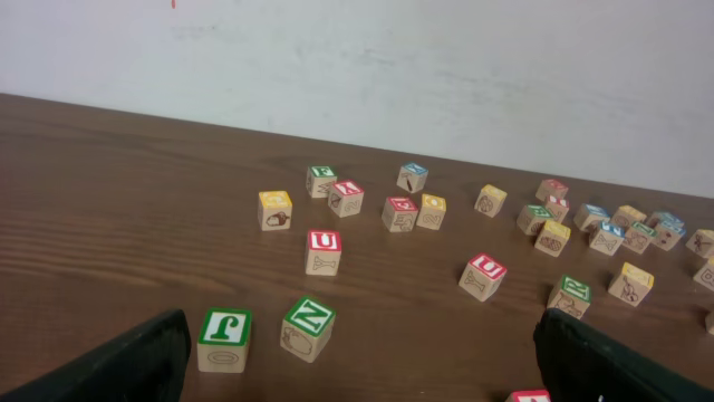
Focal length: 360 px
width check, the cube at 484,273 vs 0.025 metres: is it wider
Yes
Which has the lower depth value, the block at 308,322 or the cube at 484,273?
block
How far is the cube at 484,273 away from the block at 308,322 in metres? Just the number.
0.179
